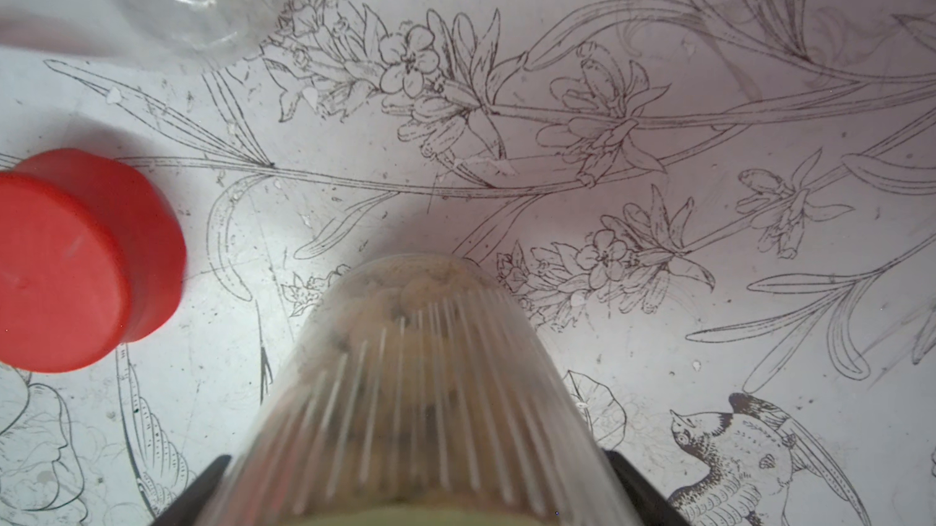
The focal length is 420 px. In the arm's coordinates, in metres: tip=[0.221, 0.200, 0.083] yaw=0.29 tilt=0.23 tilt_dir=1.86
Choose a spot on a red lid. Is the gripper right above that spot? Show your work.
Red lid: pixel (52, 251)
Spot straight below the gripper: (418, 328)
Error right in the image ≈ -0.115 m
Error up in the image ≈ 0.038 m
Image right, in the arm's axes = (cos(yaw), sin(yaw)) = (cos(0.29), sin(0.29)) = (0.958, 0.286)
Image up, in the arm's axes = (-sin(yaw), cos(yaw)) = (-0.286, 0.958)
Move = error right × image right + error up × image up = -0.115 × (0.958, 0.286) + 0.038 × (-0.286, 0.958) = (-0.121, 0.004) m
Target = tip + move = (0.221, 0.200) + (-0.121, 0.004) = (0.100, 0.204) m
Distance to move = √((-0.121)² + 0.004²) = 0.121 m
Lined up (within 0.02 m)? 0.121 ≥ 0.02, so no
